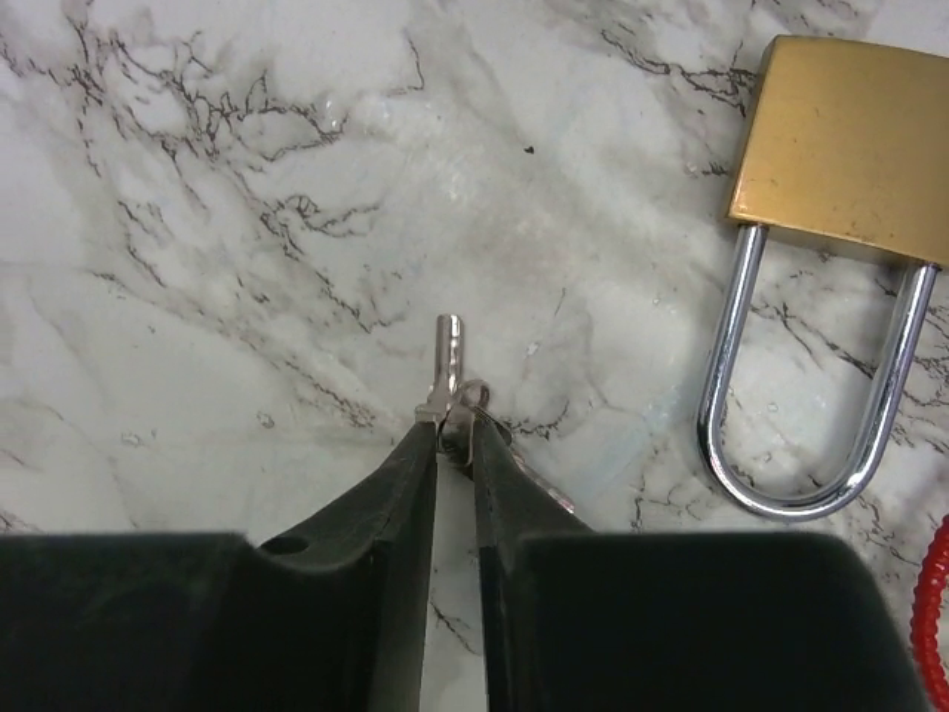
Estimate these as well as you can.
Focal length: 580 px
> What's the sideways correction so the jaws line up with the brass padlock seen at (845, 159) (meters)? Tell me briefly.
Should be 0.092 meters to the right.
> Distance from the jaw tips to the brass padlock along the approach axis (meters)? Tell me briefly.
Something like 0.040 meters.
